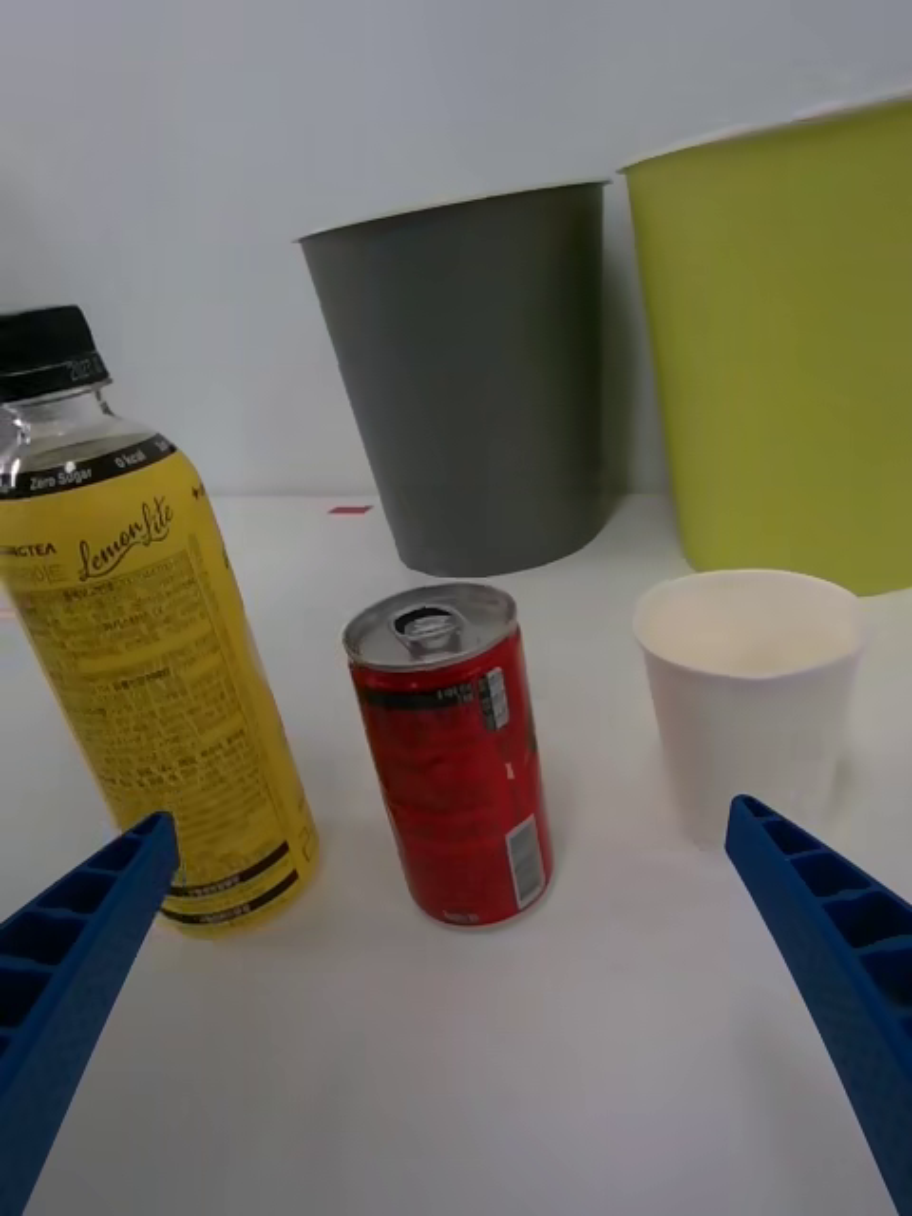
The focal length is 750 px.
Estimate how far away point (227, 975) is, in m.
0.25
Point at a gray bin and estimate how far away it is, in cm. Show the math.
Pixel: (477, 379)
Edge pixels: (450, 206), (516, 570)
Apparent span = √((516 − 450)² + (570 − 206)²) = 370 px
Physical span ≈ 22.4 cm
Distance from the camera = focal length × physical span / apparent span = 750 × 22.4 / 370 = 45.4 cm
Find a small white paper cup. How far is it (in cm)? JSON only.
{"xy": [747, 703], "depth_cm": 21.3}
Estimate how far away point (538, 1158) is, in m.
0.18
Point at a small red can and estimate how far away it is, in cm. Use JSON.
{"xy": [453, 755], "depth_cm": 21.1}
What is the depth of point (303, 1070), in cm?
21.3
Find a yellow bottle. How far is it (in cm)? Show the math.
Pixel: (149, 698)
Edge pixels: (35, 652), (235, 579)
Apparent span = √((235 − 35)² + (652 − 579)²) = 213 px
Physical span ≈ 6.0 cm
Distance from the camera = focal length × physical span / apparent span = 750 × 6.0 / 213 = 21.1 cm
